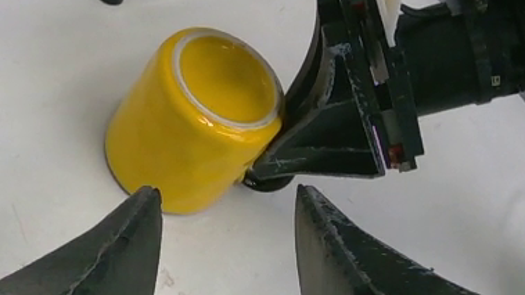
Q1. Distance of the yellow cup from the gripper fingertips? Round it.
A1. 14 cm

